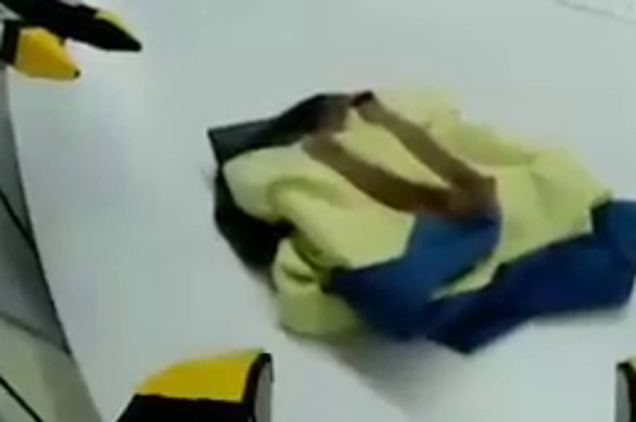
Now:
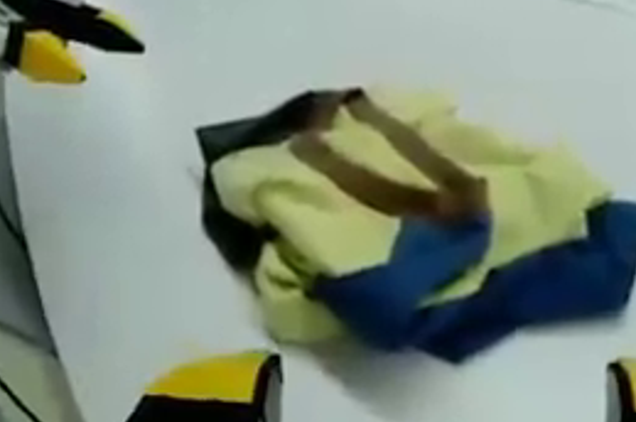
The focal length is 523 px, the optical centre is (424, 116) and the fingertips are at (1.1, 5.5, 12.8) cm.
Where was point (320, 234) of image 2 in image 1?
[335, 229]
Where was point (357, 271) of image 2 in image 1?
[372, 264]
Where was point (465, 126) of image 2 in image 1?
[469, 126]
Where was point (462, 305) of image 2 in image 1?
[473, 297]
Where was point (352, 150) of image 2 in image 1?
[365, 151]
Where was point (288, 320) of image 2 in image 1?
[303, 313]
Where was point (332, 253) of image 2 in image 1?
[348, 247]
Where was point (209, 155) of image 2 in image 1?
[222, 155]
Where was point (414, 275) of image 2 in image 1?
[427, 268]
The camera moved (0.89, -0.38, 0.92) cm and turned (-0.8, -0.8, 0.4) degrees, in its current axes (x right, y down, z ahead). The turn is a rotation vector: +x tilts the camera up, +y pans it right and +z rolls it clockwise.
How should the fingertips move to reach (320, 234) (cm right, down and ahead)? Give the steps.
In image 1: (335, 229)
Lens distortion: small
Without the rotation = (335, 229) rotated by (0.8, 0.8, -0.4) degrees = (344, 222)
Disparity in x = 344 - 320 = 24 px
Pixels from centre = 344 - 424 = -80 px
Depth = (focal length · move right - pixels from centre · move ahead) / disparity = (523 · 0.89 - (-80) · 0.92) / 24 = (465.47 - (-73.6)) / 24 = 539.07 / 24 = 22.5 cm
Right of the camera ≈ -4.6 cm
Down from the camera ≈ 5.2 cm
From the fingertips = (right, down, depth) - fingertips = (-4.6, 5.2, 22.5) - (1.1, 5.5, 12.8) = (-5.7, -0.3, 9.7) cm
Between the fingers? no
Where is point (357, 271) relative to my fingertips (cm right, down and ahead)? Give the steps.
In image 1: (372, 264)
Lens distortion: small
Without the rotation = (372, 264) rotated by (0.8, 0.8, -0.4) degrees = (381, 256)
Disparity in x = 381 - 357 = 24 px
Pixels from centre = 381 - 424 = -43 px
Depth = (focal length · move right - pixels from centre · move ahead) / disparity = (523 · 0.89 - (-43) · 0.92) / 24 = (465.47 - (-39.56)) / 24 = 505.03 / 24 = 21.0 cm
Right of the camera ≈ -2.8 cm
Down from the camera ≈ 6.4 cm
From the fingertips = (right, down, depth) - fingertips = (-2.8, 6.4, 21.0) - (1.1, 5.5, 12.8) = (-3.9, 0.9, 8.2) cm
Between the fingers? no
